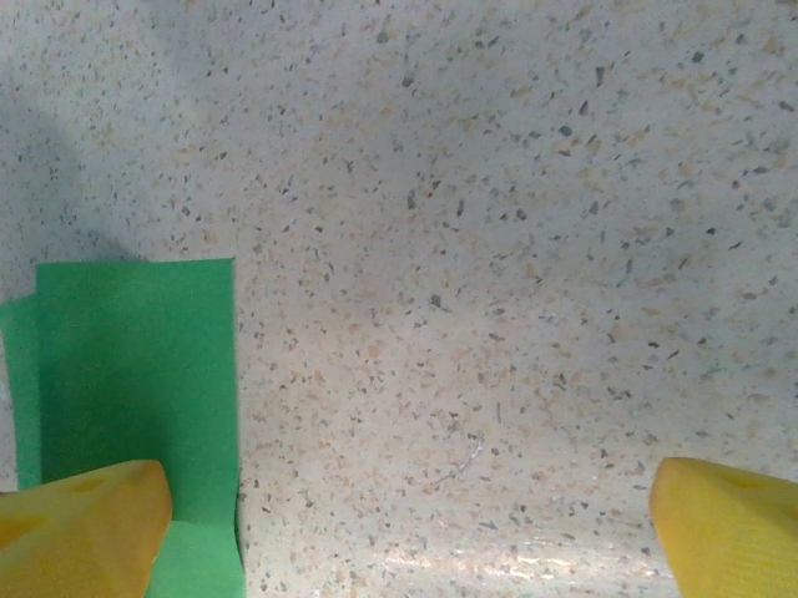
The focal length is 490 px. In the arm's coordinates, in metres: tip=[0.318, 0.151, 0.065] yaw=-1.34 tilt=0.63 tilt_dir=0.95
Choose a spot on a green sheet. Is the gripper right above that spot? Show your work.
Green sheet: pixel (120, 349)
Going straight down, the gripper lands at: (489, 421)
Offset right in the picture ≈ -0.164 m
Offset up in the picture ≈ 0.017 m
Picture right, in the arm's axes = (cos(yaw), sin(yaw)) = (cos(-1.34), sin(-1.34)) = (0.229, -0.973)
Picture up, in the arm's axes = (-sin(yaw), cos(yaw)) = (0.973, 0.229)
Move = offset right × picture right + offset up × picture up = -0.164 × (0.229, -0.973) + 0.017 × (0.973, 0.229) = (-0.021, 0.163) m
New position = tip + move = (0.318, 0.151) + (-0.021, 0.163) = (0.297, 0.314) m
Distance to move = √((-0.021)² + 0.163²) = 0.164 m
Lined up (within 0.02 m)? 0.164 ≥ 0.02, so no
